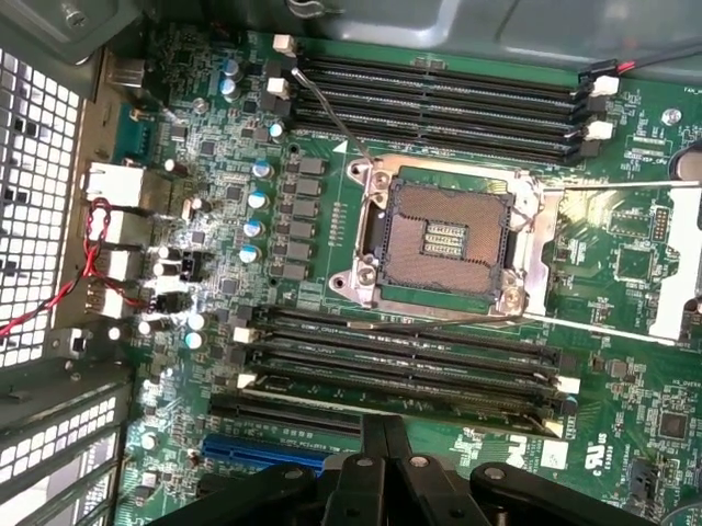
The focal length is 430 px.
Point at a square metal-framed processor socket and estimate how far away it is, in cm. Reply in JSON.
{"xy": [444, 235], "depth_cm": 21.0}
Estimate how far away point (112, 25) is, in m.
0.163
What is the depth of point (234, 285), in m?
0.214
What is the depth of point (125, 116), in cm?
20.7
